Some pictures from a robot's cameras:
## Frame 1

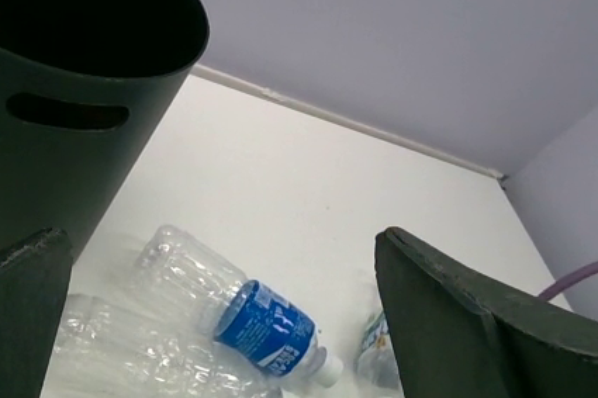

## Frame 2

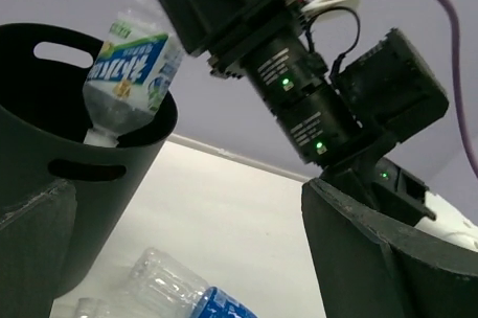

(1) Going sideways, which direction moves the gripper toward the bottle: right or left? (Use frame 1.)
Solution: left
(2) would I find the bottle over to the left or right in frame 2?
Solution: left
